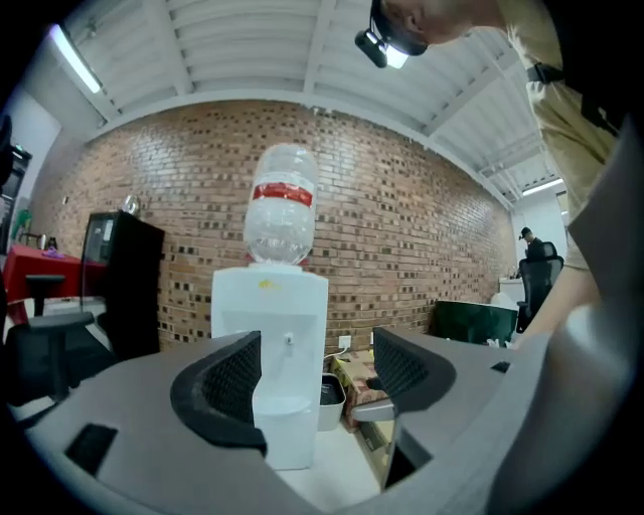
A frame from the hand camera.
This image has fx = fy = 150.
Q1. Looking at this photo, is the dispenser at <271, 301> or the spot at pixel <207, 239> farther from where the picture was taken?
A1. Depth comparison of the dispenser at <271, 301> and the spot at pixel <207, 239>: the farther is the spot at pixel <207, 239>.

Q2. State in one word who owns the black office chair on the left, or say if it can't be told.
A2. Unknown

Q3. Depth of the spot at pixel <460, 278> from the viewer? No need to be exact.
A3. The camera sees the spot at pixel <460, 278> at a depth of 136 cm.

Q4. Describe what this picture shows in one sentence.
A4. A wide-angle view of a room with a white water dispenser holding a large clear bottle in front of a brick wall, with the gripper's dark jaws in the foreground and a person leaning in at the upper right.

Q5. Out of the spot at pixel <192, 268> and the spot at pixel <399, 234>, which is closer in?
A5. Measured from the camera, the closer of the spot at pixel <192, 268> and the spot at pixel <399, 234> is the spot at pixel <192, 268>.

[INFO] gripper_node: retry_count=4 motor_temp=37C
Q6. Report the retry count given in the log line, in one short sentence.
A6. The retry count is 4.

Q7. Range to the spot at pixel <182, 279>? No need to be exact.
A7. The spot at pixel <182, 279> sits 78 cm from the camera.

